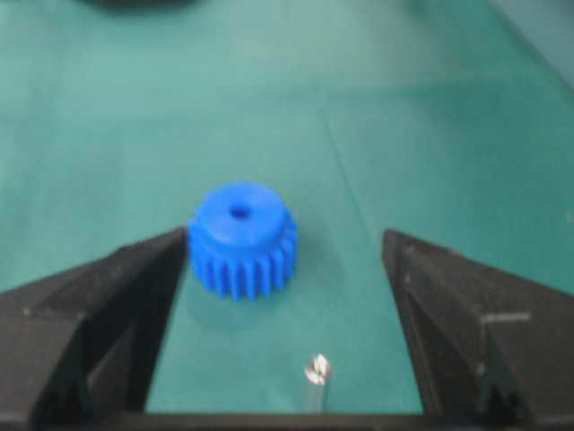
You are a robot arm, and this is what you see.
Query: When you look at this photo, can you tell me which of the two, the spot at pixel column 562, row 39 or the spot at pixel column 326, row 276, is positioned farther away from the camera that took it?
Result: spot at pixel column 562, row 39
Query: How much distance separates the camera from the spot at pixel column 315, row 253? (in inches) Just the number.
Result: 14.5
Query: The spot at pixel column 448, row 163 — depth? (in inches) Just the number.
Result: 16.9
